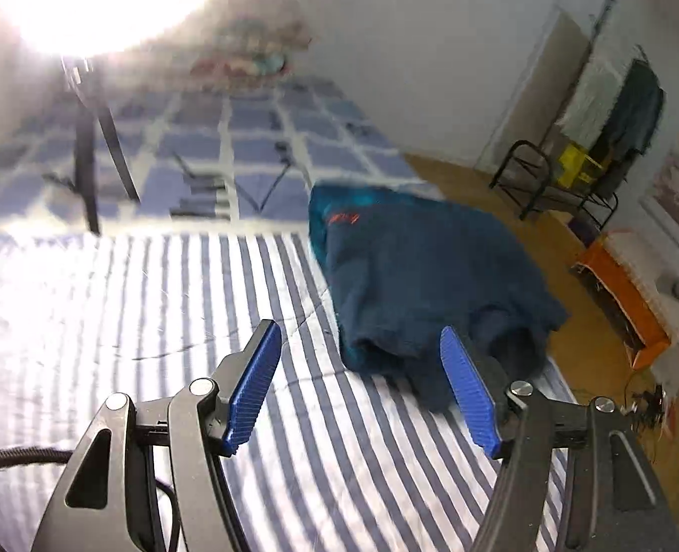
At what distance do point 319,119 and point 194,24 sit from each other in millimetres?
406

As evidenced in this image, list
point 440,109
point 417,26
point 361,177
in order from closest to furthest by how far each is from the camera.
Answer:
point 361,177 → point 417,26 → point 440,109

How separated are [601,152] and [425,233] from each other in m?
2.26

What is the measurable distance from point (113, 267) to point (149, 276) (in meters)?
0.04

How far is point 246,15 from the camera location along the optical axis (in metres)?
0.50

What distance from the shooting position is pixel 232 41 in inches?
20.91

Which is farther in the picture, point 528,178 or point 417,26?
point 528,178

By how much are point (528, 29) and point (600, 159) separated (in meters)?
1.07

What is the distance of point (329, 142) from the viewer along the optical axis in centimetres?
61.2

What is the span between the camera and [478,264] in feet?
1.09

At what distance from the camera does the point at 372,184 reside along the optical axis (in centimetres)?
53.2

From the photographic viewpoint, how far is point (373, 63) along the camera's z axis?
119.2 cm

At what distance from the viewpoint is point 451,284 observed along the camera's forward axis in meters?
0.30

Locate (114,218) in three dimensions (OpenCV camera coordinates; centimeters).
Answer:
(-27.0, -6.2, 29.0)

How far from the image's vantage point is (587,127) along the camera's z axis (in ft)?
4.12

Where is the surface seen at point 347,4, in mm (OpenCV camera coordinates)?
(13, -1157, 938)

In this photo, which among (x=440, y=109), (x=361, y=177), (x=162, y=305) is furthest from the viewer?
(x=440, y=109)

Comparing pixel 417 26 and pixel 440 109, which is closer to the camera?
pixel 417 26

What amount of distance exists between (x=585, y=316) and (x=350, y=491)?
1.31m

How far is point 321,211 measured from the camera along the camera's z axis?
0.34 meters

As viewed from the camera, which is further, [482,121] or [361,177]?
[482,121]

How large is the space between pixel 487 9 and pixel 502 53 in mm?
302

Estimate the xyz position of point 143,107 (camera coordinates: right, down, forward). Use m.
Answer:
(-0.433, -0.349, 0.490)
